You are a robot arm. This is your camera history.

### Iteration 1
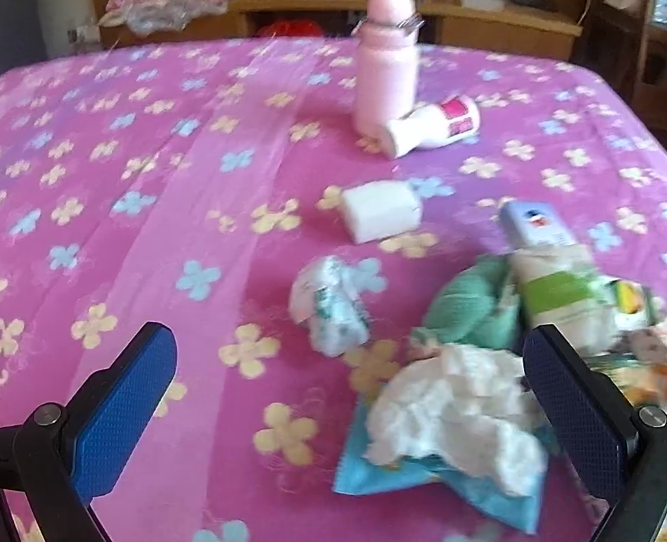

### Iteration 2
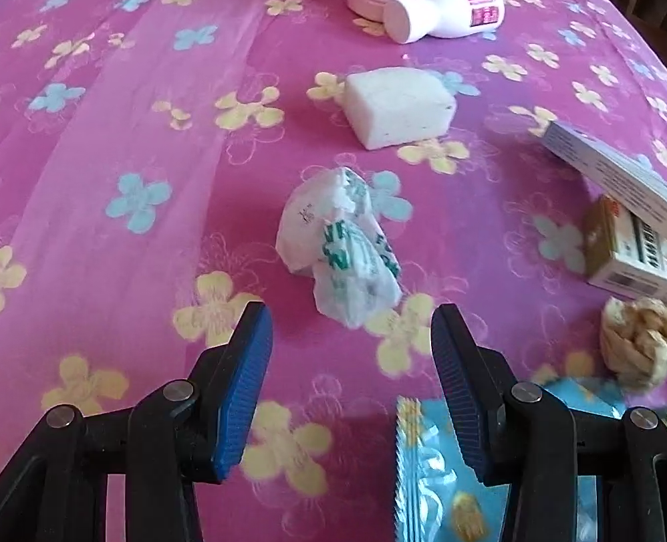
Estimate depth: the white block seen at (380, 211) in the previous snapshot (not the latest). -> Looks like 0.323 meters.
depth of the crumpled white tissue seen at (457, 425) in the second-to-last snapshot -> 0.191 meters.
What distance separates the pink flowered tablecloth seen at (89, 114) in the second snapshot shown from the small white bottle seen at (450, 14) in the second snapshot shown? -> Roughly 0.286 meters in a straight line.
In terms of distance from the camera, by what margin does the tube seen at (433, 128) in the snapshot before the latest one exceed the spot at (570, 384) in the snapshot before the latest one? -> The tube seen at (433, 128) in the snapshot before the latest one sits 0.321 meters further back.
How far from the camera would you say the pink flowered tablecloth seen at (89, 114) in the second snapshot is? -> Somewhere near 0.225 meters.
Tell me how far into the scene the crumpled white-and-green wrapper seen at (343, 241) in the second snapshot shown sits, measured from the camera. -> Looks like 0.162 meters.
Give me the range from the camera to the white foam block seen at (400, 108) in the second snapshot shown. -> Depth: 0.213 meters.
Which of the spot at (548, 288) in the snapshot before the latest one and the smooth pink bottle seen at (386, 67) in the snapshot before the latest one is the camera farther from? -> the smooth pink bottle seen at (386, 67) in the snapshot before the latest one
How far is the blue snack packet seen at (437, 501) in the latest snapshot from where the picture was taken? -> About 0.127 meters.
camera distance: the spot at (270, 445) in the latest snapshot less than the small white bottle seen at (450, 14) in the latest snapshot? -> Yes
